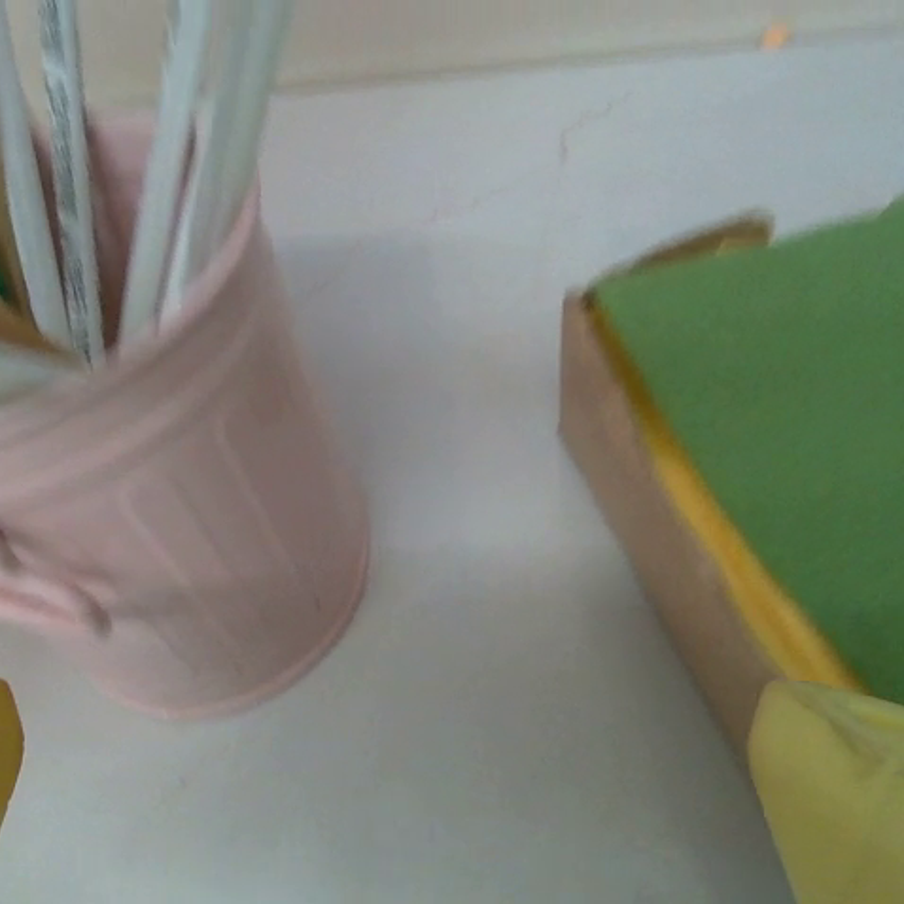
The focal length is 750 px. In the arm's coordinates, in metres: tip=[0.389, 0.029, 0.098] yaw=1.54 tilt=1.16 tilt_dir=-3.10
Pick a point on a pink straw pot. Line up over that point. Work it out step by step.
Pink straw pot: pixel (152, 549)
Spot straight below the gripper: (448, 861)
Gap right in the picture ≈ -0.044 m
Gap up in the picture ≈ 0.038 m
Picture right, in the arm's axes = (cos(yaw), sin(yaw)) = (cos(1.54), sin(1.54)) = (0.031, 1.000)
Picture up, in the arm's axes = (-sin(yaw), cos(yaw)) = (-1.000, 0.031)
Move = gap right × picture right + gap up × picture up = -0.044 × (0.031, 1.000) + 0.038 × (-1.000, 0.031) = (-0.039, -0.043) m
New position = tip + move = (0.389, 0.029) + (-0.039, -0.043) = (0.350, -0.014) m
Length of the move = √((-0.039)² + (-0.043)²) = 0.058 m
Lined up before moving (within 0.02 m)? 0.058 ≥ 0.02, so no
